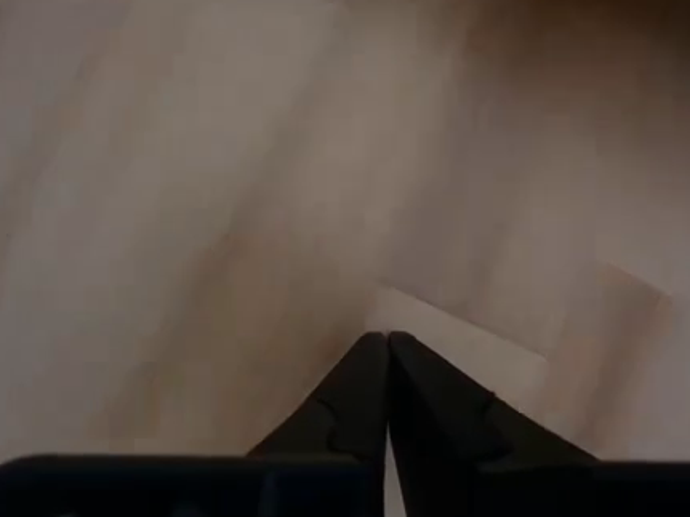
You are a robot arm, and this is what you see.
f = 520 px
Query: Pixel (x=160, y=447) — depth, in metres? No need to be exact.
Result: 0.10
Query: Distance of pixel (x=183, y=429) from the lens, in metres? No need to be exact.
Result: 0.10
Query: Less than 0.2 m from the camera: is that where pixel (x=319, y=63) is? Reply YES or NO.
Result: YES
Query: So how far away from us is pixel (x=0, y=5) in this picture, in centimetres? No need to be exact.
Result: 10
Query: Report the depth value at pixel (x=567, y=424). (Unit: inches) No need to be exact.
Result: 4
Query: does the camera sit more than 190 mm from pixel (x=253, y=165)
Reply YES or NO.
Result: NO
